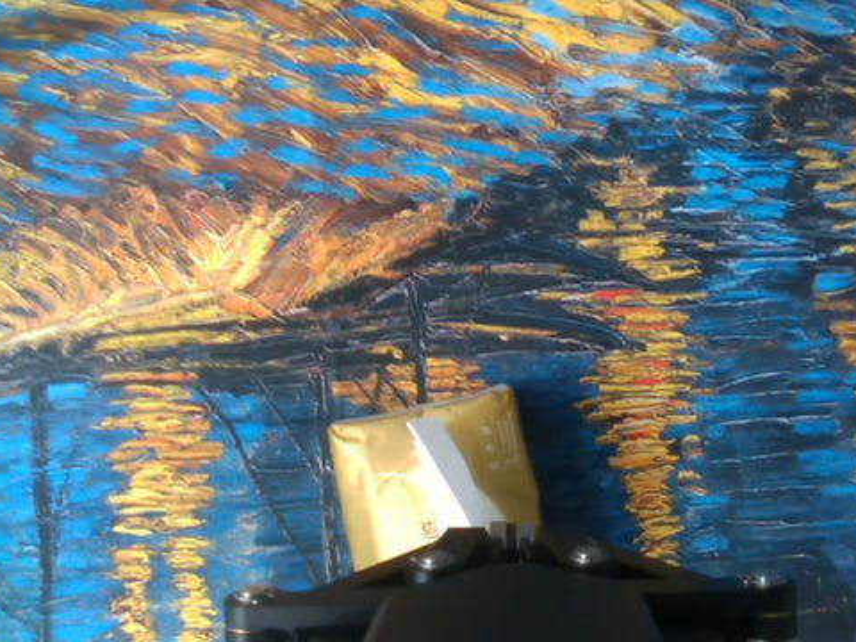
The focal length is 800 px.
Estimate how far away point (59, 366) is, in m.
0.420
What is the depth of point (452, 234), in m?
0.435
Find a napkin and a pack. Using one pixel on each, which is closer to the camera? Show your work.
Napkin: at (455, 471), depth ≈ 31.9 cm
Pack: at (387, 491), depth ≈ 36.2 cm
Compare the depths: 31.9 < 36.2
Closer: napkin
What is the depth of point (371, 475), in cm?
36.5
